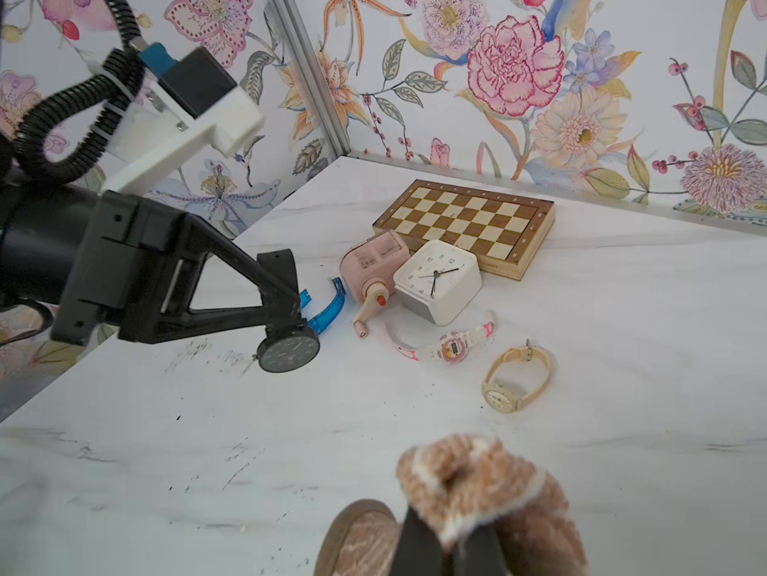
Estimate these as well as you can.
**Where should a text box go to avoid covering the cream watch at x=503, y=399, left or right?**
left

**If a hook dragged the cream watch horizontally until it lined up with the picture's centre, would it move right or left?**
left

